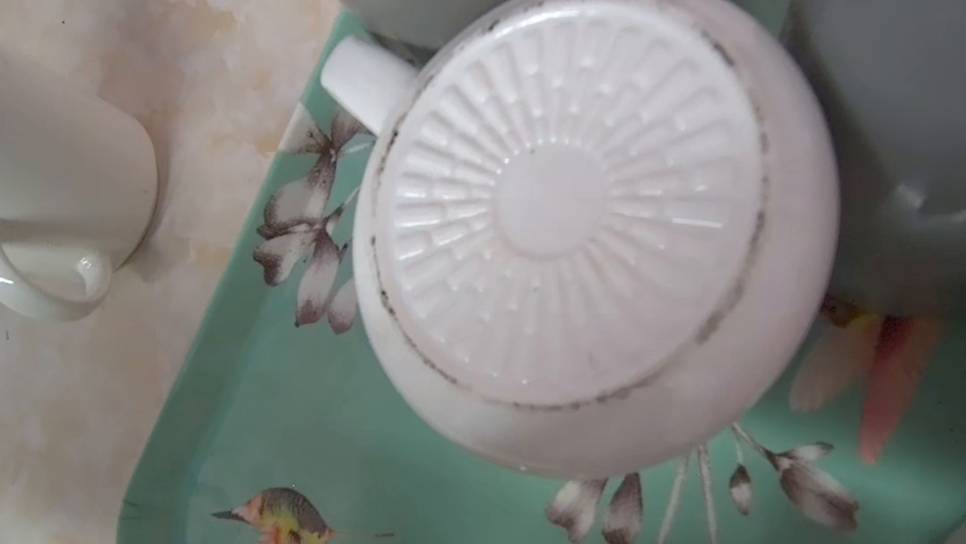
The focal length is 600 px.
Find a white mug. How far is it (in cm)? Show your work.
Pixel: (594, 238)
Edges: (356, 274), (834, 178)
Size in the image = sqrt((834 - 356)^2 + (274 - 178)^2) = 488 px
Physical size: about 8.7 cm
Depth = focal length * physical size / size in the image = 600 * 8.7 / 488 = 10.7 cm
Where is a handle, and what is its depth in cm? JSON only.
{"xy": [14, 290], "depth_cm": 23.9}
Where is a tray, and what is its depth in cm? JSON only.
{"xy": [283, 410], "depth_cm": 24.1}
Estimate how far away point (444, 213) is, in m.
0.117
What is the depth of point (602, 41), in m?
0.108
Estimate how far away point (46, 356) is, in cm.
31.3
